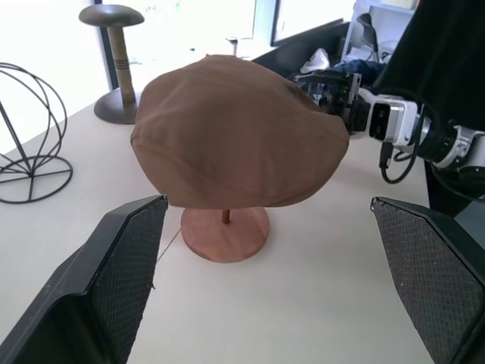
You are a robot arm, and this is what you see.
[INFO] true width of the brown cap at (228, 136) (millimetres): 209
